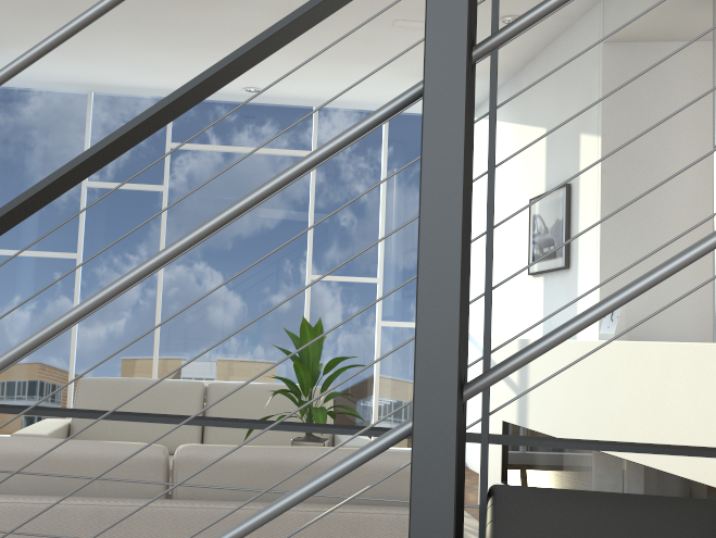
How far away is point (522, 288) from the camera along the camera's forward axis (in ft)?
17.8

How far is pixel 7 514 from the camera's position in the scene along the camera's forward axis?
1988 millimetres

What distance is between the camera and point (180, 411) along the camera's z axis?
4.68 metres

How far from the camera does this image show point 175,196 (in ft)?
21.4

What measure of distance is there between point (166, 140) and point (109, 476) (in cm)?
469

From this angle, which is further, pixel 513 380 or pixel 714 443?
pixel 513 380

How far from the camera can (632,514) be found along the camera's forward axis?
2.99ft

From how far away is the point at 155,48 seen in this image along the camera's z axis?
540cm

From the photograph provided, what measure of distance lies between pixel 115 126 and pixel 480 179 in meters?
2.50

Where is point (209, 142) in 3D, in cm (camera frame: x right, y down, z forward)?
(-103, -87, 659)

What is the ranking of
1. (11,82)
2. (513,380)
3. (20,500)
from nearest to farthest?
(20,500), (513,380), (11,82)

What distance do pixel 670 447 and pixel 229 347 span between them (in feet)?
18.2

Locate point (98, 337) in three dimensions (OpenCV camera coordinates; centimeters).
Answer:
(-174, 46, 640)

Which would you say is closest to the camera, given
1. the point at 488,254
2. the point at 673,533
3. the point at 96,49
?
the point at 673,533

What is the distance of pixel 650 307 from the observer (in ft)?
14.1

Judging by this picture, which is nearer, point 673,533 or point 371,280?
point 673,533

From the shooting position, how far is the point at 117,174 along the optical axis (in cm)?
649

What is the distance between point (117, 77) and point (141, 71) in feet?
0.86

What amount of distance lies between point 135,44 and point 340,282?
2.21m

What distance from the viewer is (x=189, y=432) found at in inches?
183

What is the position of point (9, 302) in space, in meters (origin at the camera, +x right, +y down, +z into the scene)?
(-2.32, 0.22, 6.33)

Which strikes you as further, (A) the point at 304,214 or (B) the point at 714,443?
(A) the point at 304,214

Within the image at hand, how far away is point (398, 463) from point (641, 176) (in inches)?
103
